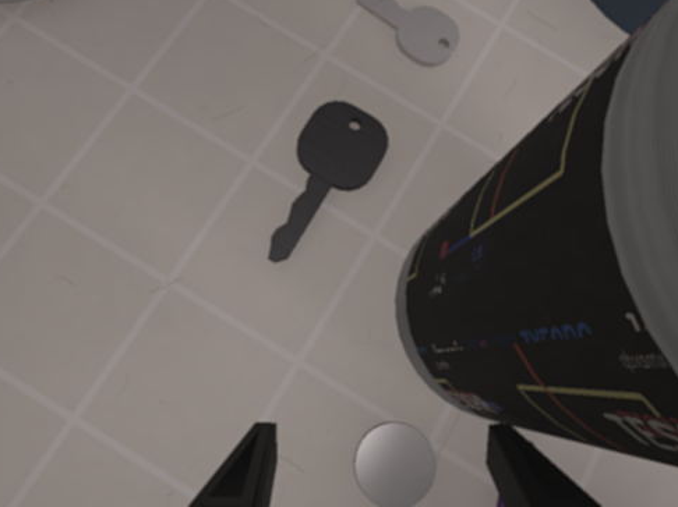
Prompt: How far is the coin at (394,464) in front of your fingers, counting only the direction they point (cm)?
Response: 3.3 cm

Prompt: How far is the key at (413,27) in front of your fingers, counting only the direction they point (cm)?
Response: 9.2 cm

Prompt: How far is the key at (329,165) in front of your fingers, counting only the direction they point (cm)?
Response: 6.8 cm

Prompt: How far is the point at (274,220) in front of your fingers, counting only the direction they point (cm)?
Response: 6.2 cm

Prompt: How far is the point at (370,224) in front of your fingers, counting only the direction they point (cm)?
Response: 6.4 cm

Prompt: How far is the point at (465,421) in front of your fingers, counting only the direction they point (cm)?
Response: 4.2 cm

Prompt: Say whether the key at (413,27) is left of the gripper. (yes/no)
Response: no

